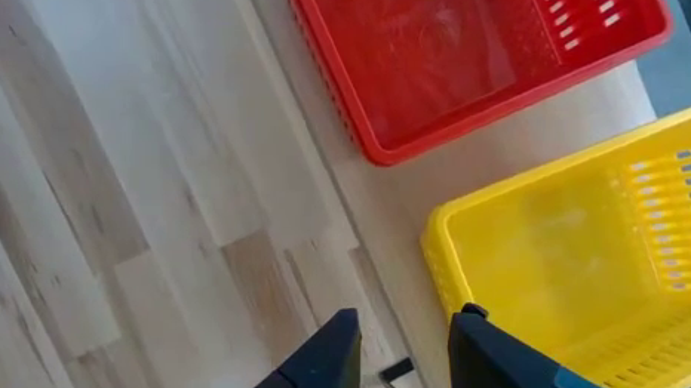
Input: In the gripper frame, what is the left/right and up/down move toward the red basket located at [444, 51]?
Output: 0.033 metres to the right / 0.063 metres up
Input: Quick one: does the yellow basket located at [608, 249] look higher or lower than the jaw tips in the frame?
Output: Higher
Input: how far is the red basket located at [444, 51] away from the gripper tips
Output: About 0.193 metres
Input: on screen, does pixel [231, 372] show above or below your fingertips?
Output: Below
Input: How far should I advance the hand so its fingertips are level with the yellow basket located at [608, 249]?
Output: About 0.153 metres
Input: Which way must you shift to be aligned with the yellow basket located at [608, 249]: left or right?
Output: Right
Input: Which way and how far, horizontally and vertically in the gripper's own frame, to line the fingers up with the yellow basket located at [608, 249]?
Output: 0.127 metres to the right / 0.040 metres down
